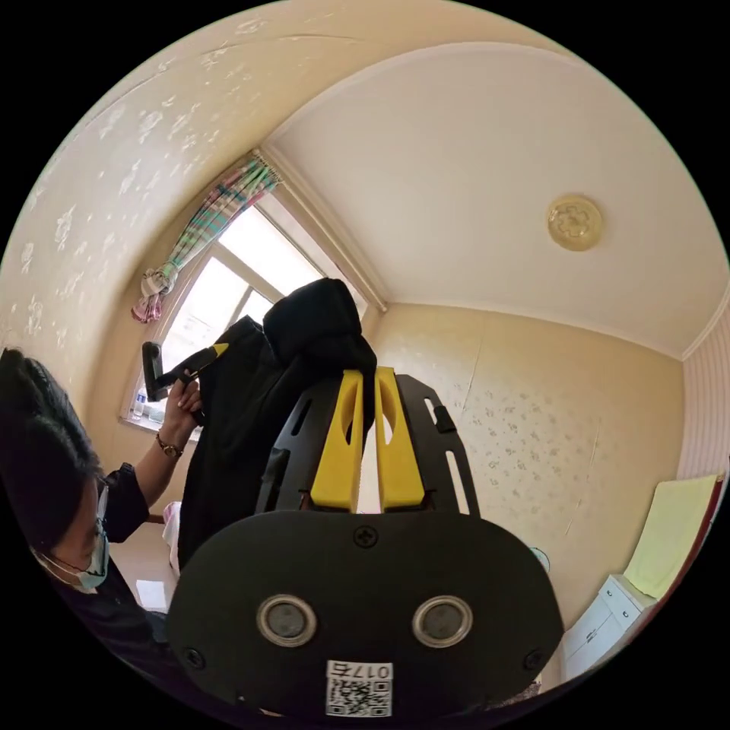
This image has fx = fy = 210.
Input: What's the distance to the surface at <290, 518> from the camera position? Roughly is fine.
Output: roughly 2 in
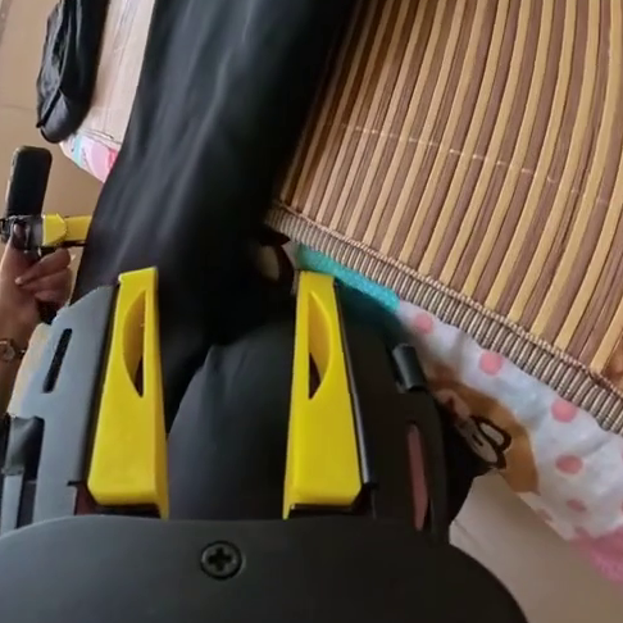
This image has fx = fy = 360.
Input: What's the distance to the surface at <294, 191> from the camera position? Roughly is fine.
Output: roughly 6 in
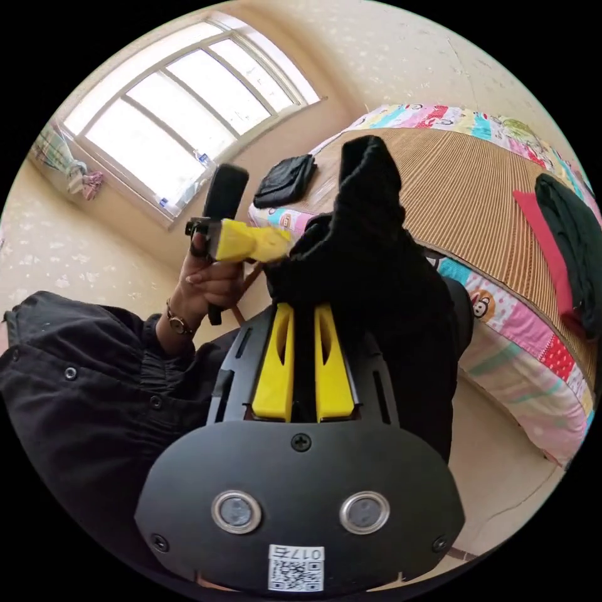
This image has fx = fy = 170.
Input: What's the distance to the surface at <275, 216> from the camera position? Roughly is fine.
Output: roughly 26 in
